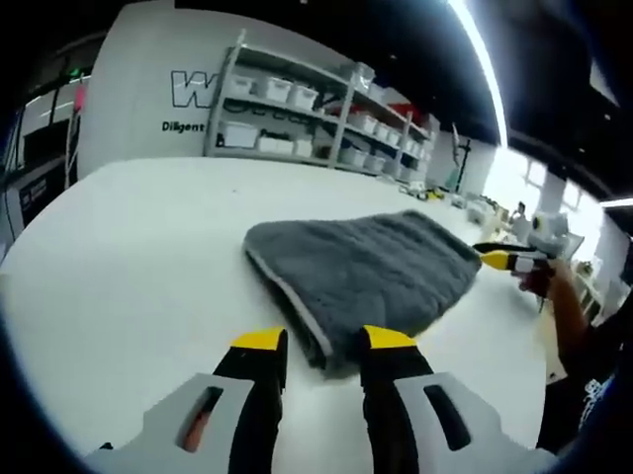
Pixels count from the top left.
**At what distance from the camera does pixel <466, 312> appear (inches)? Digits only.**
8.2

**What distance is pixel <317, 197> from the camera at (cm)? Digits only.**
52.9

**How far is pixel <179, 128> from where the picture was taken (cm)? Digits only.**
184.4

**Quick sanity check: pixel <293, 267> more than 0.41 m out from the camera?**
No

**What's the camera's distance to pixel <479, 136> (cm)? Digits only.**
416.3

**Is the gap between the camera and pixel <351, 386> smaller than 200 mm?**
Yes

